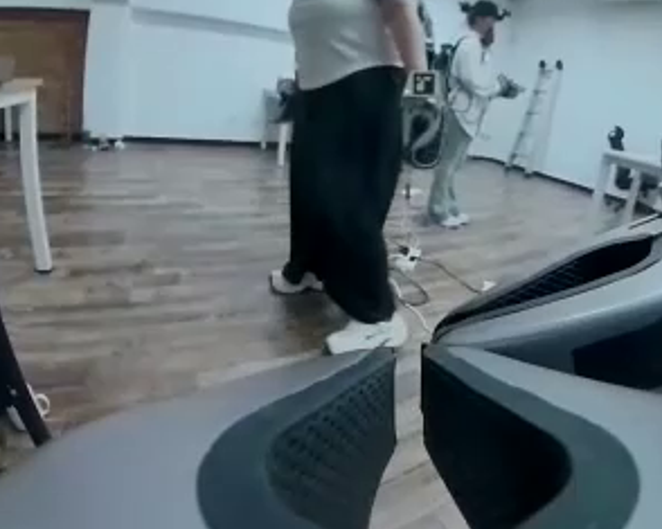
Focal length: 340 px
Estimate how far from the lens the spot at (458, 133) is. Give it in m.
Answer: 2.00m
The spot at (269, 347) and the spot at (471, 84): distance in m?
Answer: 1.85m
The spot at (410, 91) and the spot at (179, 129): which of them is farther from the lens?
Answer: the spot at (179, 129)
